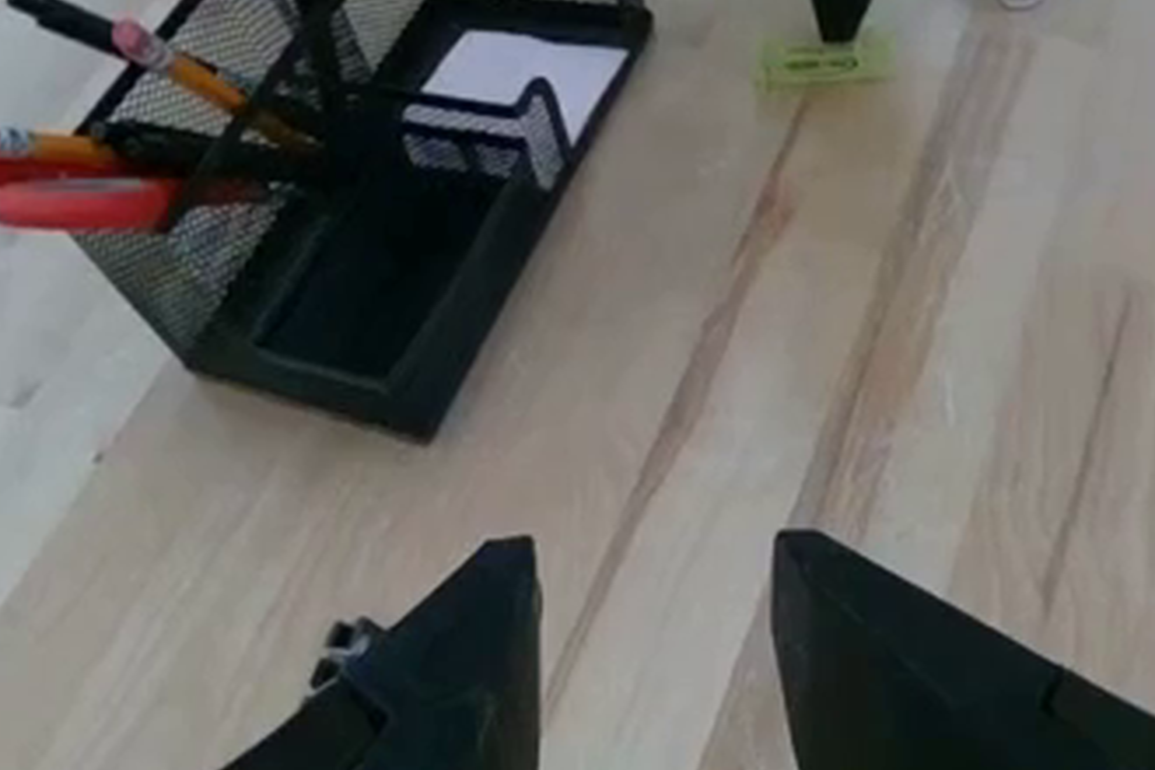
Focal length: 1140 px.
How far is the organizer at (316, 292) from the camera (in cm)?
37.9
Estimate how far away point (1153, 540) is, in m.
0.30
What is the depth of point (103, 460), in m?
0.40
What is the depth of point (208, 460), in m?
0.39
